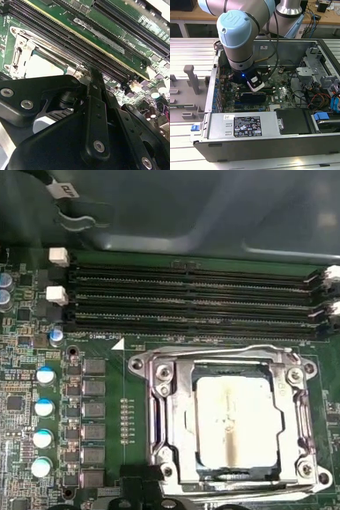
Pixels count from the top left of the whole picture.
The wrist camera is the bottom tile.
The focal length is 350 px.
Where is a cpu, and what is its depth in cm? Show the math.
Location: (235, 418)
Opposite edges: (237, 376), (239, 468)
Span in pixels = √((239 - 237)² + (468 - 376)²) = 92 px
Real span ≈ 4.4 cm
Distance from the camera = focal length × real span / span in pixels = 350 × 4.4 / 92 = 16.7 cm
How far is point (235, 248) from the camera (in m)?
0.195
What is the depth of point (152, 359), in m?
0.177
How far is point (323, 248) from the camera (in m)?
0.195
